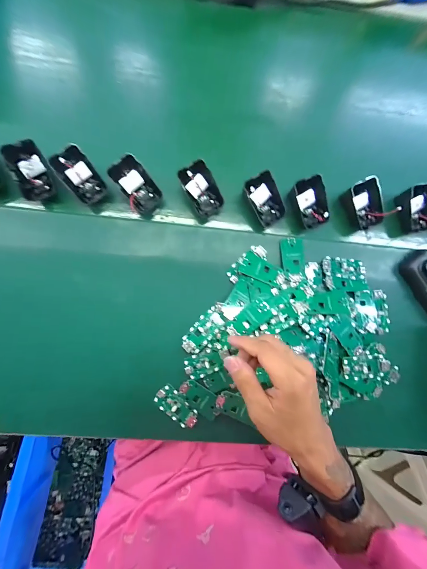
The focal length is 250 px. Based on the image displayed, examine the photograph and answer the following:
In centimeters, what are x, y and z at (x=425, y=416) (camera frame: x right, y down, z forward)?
(32.7, 20.4, 37.9)

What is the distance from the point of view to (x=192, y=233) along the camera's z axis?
344 millimetres

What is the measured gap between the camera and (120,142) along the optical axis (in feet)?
3.303

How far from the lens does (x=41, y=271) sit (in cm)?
77.3

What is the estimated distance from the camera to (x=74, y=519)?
1.978 ft

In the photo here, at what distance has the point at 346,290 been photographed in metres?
0.354

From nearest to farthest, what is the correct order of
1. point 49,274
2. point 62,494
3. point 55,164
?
point 55,164 < point 62,494 < point 49,274

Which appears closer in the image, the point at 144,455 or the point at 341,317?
the point at 341,317

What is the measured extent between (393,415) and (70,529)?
0.771 m

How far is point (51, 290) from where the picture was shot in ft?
2.609

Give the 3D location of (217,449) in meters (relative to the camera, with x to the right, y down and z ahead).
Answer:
(0.006, 0.262, 0.390)

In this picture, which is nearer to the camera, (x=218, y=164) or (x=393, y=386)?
(x=393, y=386)

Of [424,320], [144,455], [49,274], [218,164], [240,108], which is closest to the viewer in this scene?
[424,320]

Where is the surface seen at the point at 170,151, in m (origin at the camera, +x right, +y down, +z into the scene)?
(-0.177, -0.542, 1.005)

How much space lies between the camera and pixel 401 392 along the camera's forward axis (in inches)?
15.71

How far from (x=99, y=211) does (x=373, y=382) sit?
17.87 inches

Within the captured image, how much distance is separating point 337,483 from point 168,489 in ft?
0.794

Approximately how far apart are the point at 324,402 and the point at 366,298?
15.9 centimetres

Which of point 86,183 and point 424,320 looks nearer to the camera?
point 86,183

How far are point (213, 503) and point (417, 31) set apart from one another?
0.897 meters

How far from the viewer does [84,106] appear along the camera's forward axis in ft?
3.102

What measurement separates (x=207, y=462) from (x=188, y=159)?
1029 millimetres

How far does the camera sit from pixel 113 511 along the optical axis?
382 mm
